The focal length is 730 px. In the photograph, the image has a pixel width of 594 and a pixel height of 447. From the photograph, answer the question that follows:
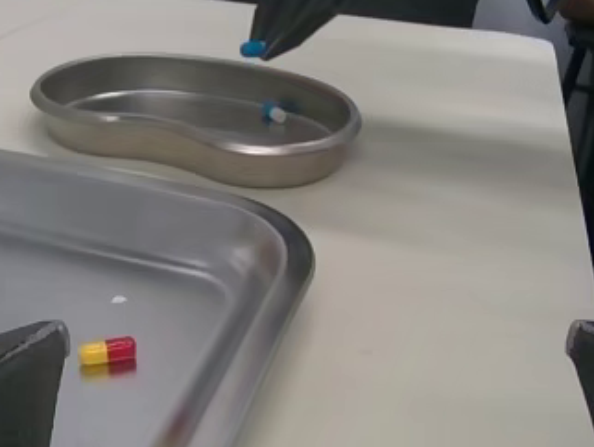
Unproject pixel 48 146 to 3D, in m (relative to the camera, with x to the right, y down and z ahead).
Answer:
(-0.127, -0.039, 0.371)

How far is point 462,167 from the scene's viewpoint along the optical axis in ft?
1.27

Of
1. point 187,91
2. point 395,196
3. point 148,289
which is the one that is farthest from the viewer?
point 187,91

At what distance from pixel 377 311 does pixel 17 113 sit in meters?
0.25

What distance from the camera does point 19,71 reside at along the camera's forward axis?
466 millimetres

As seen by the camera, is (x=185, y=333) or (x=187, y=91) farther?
(x=187, y=91)

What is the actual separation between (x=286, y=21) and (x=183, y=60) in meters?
0.10

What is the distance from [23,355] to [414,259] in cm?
23.5

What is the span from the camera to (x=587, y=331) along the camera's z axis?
0.326 feet

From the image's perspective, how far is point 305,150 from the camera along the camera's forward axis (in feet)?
1.10

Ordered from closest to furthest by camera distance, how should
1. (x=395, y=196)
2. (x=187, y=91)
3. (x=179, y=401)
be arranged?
(x=179, y=401) < (x=395, y=196) < (x=187, y=91)

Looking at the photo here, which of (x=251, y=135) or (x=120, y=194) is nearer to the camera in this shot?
(x=120, y=194)

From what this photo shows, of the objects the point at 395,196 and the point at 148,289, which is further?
the point at 395,196

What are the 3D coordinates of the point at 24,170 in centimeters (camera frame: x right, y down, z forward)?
(-11.3, -2.2, 29.8)

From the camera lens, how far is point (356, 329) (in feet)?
0.85

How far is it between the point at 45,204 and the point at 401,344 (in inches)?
6.08

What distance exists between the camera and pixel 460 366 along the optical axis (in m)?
0.25

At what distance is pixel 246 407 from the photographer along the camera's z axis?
188mm

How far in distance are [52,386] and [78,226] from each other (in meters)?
0.21

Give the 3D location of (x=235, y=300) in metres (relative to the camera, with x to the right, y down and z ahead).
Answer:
(-0.022, 0.028, 0.264)

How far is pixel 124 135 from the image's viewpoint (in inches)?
13.87

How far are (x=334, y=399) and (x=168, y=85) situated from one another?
26.9 centimetres

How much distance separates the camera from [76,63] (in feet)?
1.37
